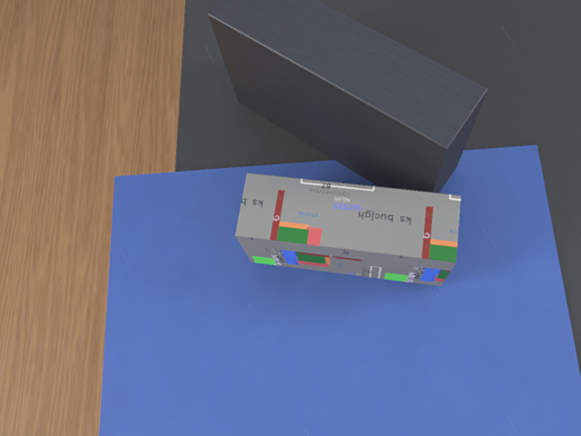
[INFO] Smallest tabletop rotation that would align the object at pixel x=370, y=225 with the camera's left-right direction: 9°
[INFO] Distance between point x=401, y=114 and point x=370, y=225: 9 centimeters
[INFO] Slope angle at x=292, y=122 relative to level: 90°
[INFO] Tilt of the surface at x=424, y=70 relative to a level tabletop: 0°
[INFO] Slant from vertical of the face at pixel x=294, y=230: 90°
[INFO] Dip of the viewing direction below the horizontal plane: 70°
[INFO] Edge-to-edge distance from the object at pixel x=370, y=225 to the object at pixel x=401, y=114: 1 centimeter
